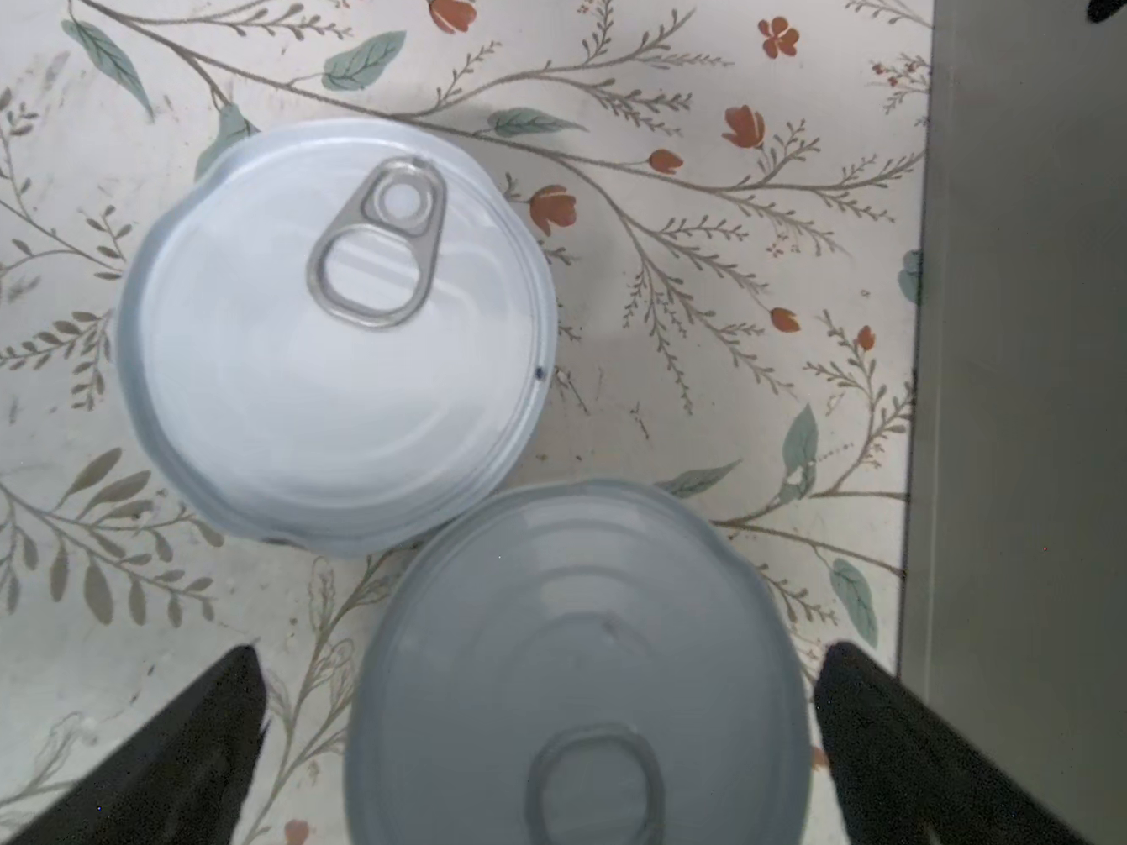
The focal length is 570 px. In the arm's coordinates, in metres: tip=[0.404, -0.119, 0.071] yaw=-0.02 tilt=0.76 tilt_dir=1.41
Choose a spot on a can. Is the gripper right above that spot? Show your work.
Can: at (334, 330)
Where the gripper would land: (535, 681)
Error right in the image ≈ -0.036 m
Error up in the image ≈ 0.055 m
Image right, in the arm's axes = (cos(yaw), sin(yaw)) = (cos(-0.02), sin(-0.02)) = (1.000, -0.020)
Image up, in the arm's axes = (-sin(yaw), cos(yaw)) = (0.020, 1.000)
Move = error right × image right + error up × image up = -0.036 × (1.000, -0.020) + 0.055 × (0.020, 1.000) = (-0.035, 0.056) m
New position = tip + move = (0.404, -0.119) + (-0.035, 0.056) = (0.369, -0.063) m
Distance to move = √((-0.035)² + 0.056²) = 0.066 m
Lined up (within 0.02 m)? 0.066 ≥ 0.02, so no
